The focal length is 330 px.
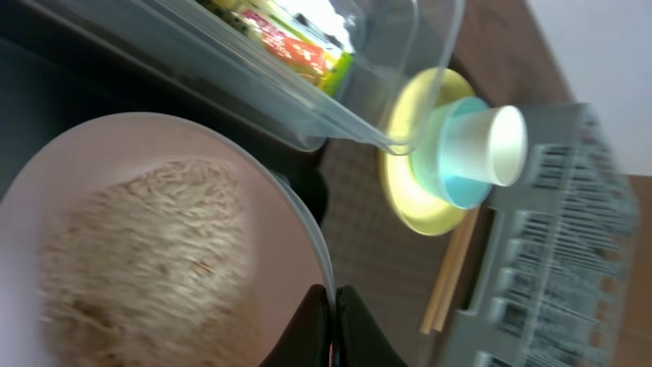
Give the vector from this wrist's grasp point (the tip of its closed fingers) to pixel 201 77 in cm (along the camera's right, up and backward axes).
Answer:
(-8.3, 10.4, -12.3)

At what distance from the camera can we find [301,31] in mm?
236

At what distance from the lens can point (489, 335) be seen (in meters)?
0.413

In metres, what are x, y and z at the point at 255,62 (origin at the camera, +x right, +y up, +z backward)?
(-0.032, 0.053, -0.145)

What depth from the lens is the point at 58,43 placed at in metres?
0.174

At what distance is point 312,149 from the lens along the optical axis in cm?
28.0

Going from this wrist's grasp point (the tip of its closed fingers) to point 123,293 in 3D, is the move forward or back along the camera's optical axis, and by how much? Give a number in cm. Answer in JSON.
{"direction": "forward", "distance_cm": 4.3}

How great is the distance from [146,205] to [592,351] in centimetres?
91.6

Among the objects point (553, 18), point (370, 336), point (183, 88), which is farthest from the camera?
point (553, 18)

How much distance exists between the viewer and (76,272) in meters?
0.137

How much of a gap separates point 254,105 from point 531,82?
510 mm

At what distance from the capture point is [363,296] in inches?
13.60

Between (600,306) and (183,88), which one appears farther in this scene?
(600,306)

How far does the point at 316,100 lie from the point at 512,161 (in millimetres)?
254

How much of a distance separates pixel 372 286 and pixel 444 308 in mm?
151

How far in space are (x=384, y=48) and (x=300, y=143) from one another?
101 mm

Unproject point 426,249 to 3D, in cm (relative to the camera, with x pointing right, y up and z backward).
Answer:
(12.0, -8.0, -40.5)

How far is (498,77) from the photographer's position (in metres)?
0.477

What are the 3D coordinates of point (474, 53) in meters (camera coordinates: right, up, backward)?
(0.192, 0.172, -0.433)

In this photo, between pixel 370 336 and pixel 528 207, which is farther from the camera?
pixel 528 207

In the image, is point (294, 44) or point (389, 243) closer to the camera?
point (294, 44)

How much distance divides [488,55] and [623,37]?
9.69 inches

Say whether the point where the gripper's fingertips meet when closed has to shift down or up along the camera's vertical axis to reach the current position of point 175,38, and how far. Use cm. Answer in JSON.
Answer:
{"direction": "up", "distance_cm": 10.9}

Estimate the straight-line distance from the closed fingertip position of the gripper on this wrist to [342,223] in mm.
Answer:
221

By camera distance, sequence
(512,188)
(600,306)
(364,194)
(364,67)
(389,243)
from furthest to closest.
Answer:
(600,306)
(512,188)
(389,243)
(364,194)
(364,67)

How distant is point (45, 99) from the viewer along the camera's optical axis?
174 mm

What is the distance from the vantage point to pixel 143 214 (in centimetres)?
13.9
